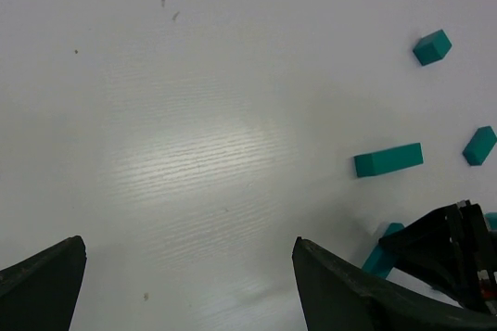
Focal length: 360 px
Operator: Suppose you tipped the photo onto its side so its top edge faced right. Which of the chunky block at (399, 158) or the cube-like teal block at (432, 48) would sit nearer the right edge?
Robot: the cube-like teal block
Operator: Is it false that the cube-like teal block at (432, 48) sits left of the photo's centre?
Robot: yes
